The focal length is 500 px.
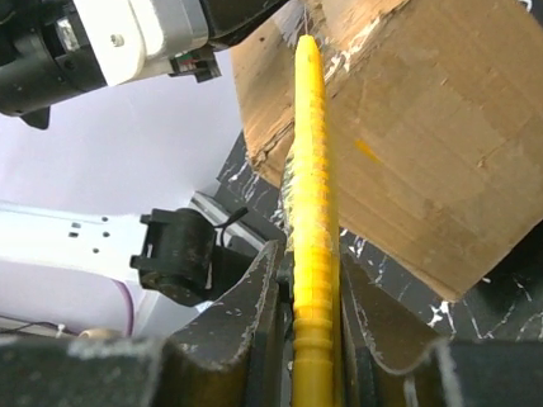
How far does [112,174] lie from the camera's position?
2.636ft

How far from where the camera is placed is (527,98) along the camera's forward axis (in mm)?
247

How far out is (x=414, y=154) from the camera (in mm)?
255

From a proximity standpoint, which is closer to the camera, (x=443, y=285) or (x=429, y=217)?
(x=429, y=217)

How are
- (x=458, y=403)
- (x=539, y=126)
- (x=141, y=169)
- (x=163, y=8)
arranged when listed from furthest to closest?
1. (x=141, y=169)
2. (x=539, y=126)
3. (x=163, y=8)
4. (x=458, y=403)

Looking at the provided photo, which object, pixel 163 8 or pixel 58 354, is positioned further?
pixel 163 8

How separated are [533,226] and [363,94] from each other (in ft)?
0.519

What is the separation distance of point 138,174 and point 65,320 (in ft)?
0.859

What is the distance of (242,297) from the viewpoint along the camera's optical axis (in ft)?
0.338

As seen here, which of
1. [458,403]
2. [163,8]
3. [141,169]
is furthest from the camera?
[141,169]

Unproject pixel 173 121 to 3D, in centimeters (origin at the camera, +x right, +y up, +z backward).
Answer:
(-15.7, 13.4, -81.6)

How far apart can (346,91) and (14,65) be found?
0.580 ft

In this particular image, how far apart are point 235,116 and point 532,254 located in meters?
0.602

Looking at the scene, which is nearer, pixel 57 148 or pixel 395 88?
pixel 395 88

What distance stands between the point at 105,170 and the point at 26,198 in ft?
0.387

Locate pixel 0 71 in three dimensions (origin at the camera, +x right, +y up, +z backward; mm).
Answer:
(-144, 70, -274)

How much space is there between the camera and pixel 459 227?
0.288 metres

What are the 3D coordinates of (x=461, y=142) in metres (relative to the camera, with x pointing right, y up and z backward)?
(0.100, 0.032, -0.255)

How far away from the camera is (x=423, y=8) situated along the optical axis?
215mm

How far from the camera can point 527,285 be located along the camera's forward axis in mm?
328

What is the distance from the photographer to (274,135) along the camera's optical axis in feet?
0.798

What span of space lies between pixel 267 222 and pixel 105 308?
14.67 inches

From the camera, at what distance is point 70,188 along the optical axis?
2.572ft
